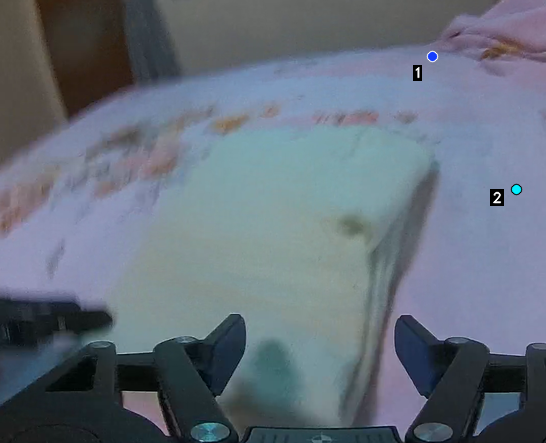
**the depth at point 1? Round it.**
Point 1 sits about 67 centimeters away.

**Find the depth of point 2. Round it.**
23 centimeters.

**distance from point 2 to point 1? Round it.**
56 centimeters or so.

